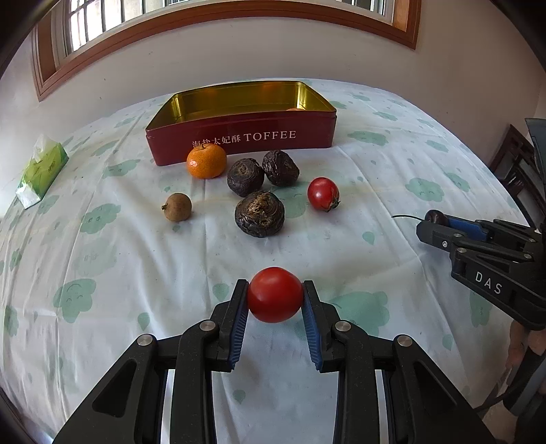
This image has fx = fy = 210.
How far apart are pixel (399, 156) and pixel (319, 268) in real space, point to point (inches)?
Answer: approx. 8.9 in
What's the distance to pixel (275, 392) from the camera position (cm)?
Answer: approx. 9.7 cm
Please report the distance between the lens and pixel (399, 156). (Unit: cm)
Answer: approx. 25.3 cm
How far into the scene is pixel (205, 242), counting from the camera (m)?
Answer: approx. 0.161 m
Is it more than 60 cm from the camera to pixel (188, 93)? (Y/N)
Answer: N
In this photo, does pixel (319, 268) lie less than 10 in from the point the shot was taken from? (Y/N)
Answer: Y
